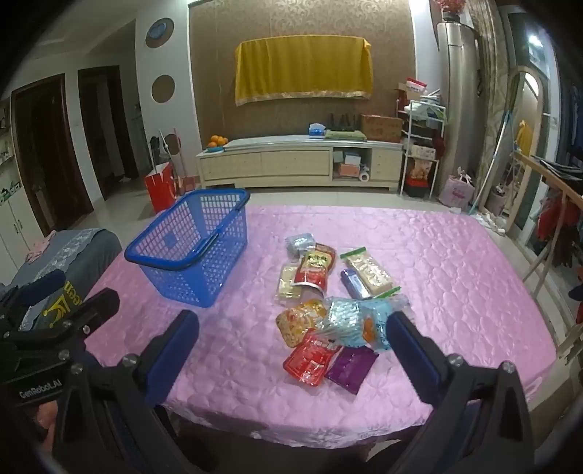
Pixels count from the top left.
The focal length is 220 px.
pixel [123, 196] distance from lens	2.2 metres.
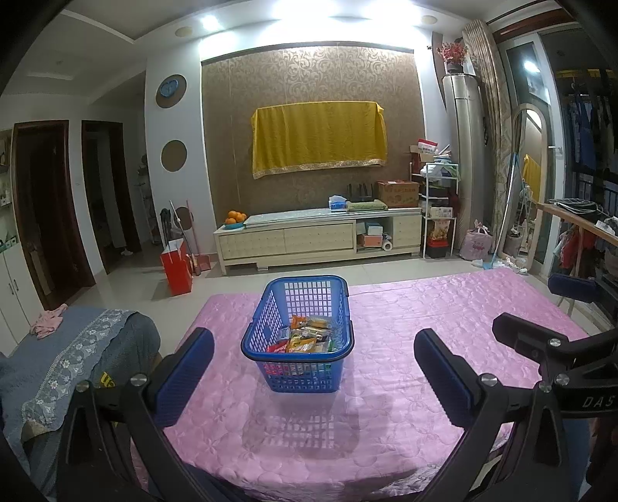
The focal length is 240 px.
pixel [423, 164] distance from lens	1.7 metres.
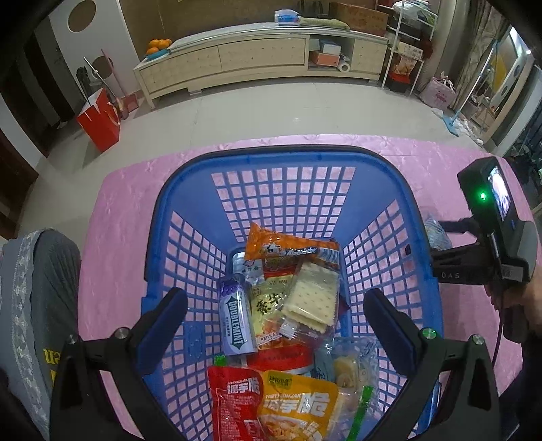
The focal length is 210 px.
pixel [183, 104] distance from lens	1.1 metres.
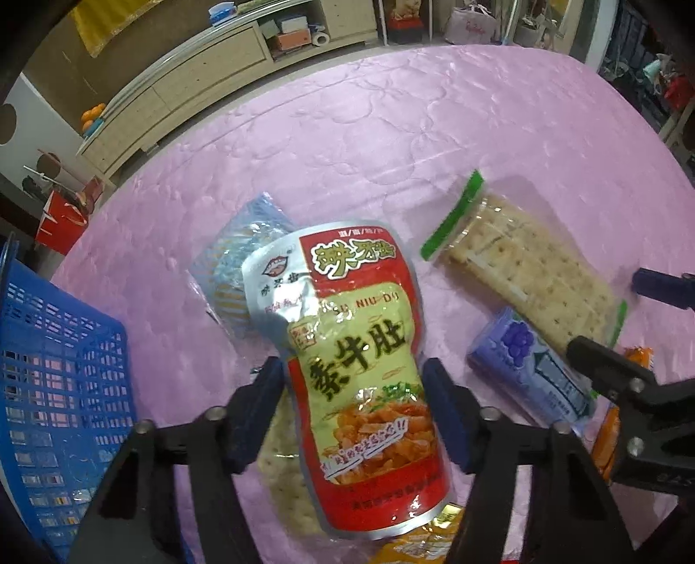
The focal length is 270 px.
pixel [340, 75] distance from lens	0.2 metres.
